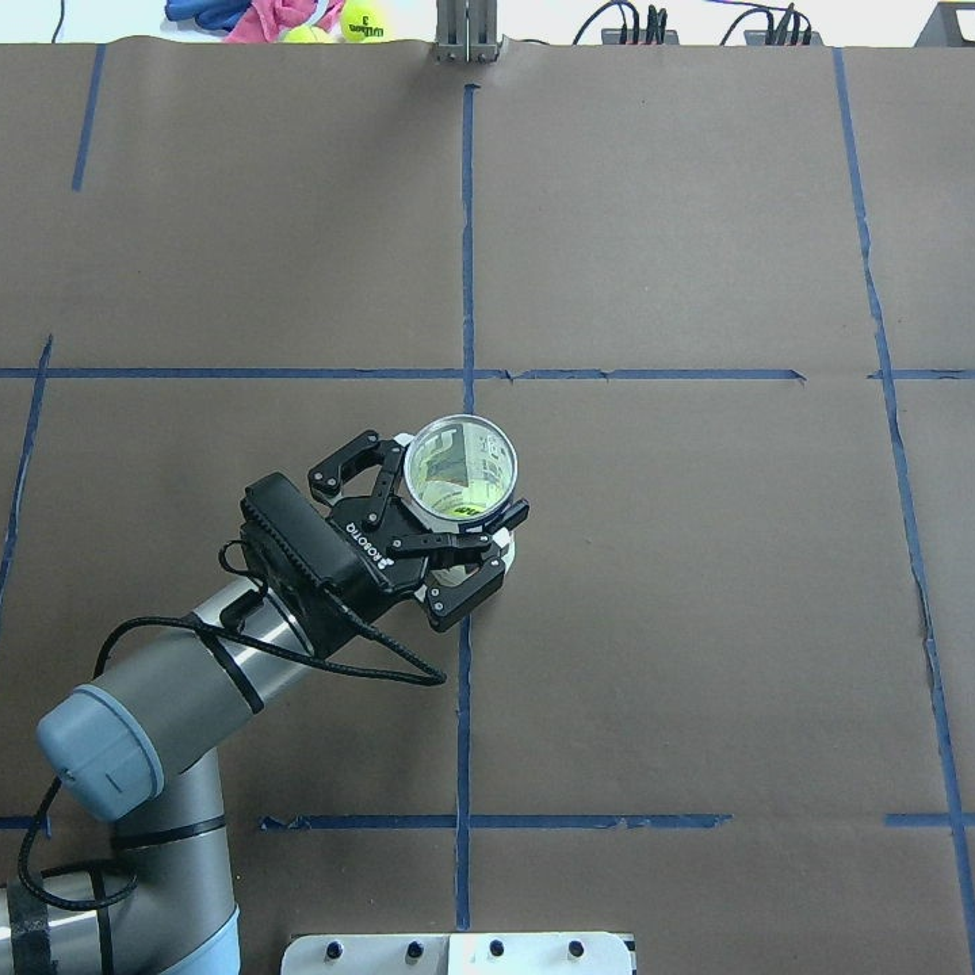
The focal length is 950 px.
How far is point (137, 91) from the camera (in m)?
1.01
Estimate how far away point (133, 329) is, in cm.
90.7
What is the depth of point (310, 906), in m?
0.73
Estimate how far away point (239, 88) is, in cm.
102.1
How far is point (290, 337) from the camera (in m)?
0.91
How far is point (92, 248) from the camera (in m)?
0.94
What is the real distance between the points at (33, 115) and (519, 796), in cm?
84.8
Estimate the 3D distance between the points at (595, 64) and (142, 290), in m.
0.54
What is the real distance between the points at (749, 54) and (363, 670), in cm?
77.7
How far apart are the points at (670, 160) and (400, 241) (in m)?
0.30
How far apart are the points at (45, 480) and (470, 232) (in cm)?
46.7
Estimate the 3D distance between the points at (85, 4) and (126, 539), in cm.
77.2
